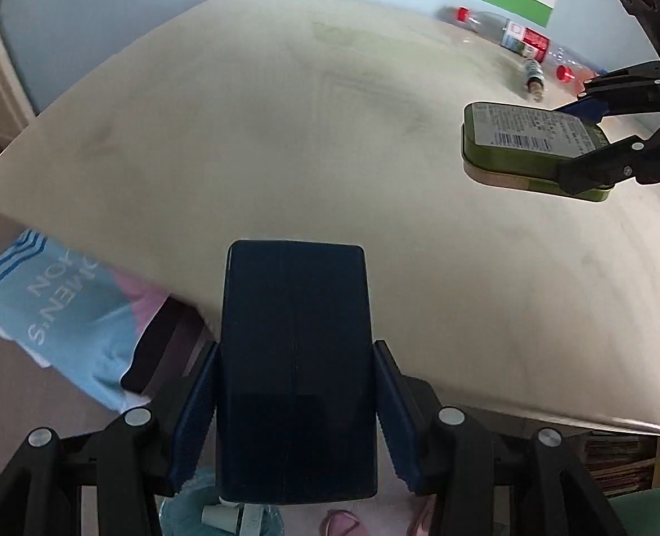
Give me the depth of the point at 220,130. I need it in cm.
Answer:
27.9 cm
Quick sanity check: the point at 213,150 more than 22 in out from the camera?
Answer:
No
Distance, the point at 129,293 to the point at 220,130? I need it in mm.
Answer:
394 mm
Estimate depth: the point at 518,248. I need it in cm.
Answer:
24.3 cm
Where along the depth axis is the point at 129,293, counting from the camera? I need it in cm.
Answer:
53.0 cm
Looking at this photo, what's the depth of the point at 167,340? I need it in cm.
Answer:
70.4 cm
